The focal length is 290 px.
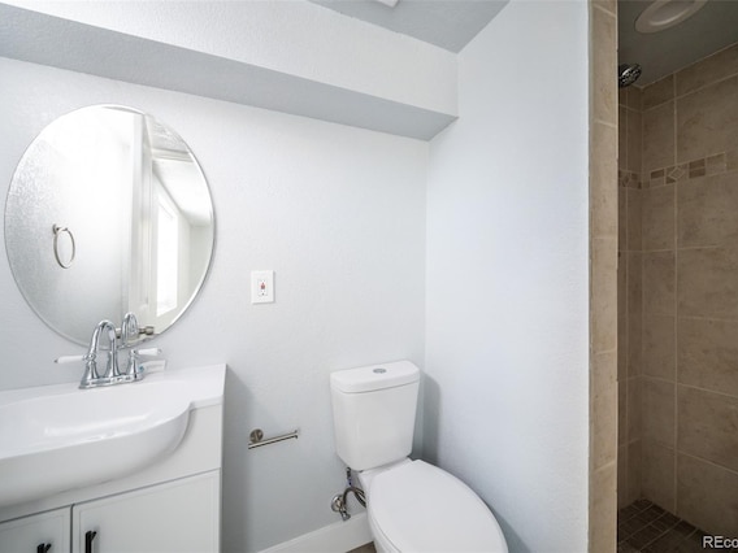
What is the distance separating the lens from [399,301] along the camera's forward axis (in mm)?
1550

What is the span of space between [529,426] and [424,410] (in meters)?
0.68

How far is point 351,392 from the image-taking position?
1.24 m

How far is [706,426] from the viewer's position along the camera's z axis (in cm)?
142

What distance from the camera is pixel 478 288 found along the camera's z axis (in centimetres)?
125

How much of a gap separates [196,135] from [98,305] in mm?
733

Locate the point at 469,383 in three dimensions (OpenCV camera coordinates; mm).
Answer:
(443, 470, 1291)

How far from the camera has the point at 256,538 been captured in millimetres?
1267

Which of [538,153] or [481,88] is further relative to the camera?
[481,88]

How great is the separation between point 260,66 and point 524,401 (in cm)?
149

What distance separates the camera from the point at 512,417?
3.54 feet

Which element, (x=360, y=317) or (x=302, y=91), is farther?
(x=360, y=317)

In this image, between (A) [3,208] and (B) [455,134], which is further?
(B) [455,134]

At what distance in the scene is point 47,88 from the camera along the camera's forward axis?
1006 mm

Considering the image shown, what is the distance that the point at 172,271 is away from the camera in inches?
45.5

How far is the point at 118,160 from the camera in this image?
1.09 m

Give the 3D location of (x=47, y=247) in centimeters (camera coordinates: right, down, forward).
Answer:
(-109, -10, 101)

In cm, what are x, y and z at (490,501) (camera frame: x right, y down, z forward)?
(48, 89, 116)

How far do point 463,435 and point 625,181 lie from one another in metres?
1.64

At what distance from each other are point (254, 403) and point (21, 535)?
0.65m

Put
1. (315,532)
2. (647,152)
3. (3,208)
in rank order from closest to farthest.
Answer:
1. (3,208)
2. (315,532)
3. (647,152)

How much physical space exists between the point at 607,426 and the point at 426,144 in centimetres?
142

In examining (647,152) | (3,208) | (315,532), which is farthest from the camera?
(647,152)
